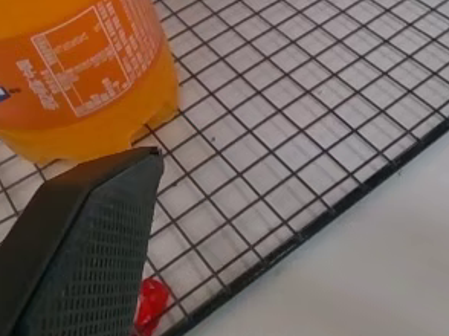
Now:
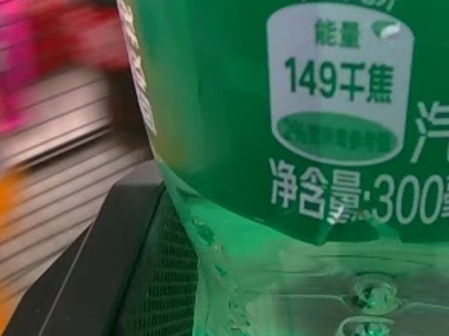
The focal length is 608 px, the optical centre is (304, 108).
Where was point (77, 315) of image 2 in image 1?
on the gripper
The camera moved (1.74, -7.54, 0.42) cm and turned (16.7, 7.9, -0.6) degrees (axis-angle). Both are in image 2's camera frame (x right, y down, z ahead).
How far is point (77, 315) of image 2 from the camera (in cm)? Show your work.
Match in image 1: it moves with the camera, so can't triangulate
Depth ≈ 6.1 cm
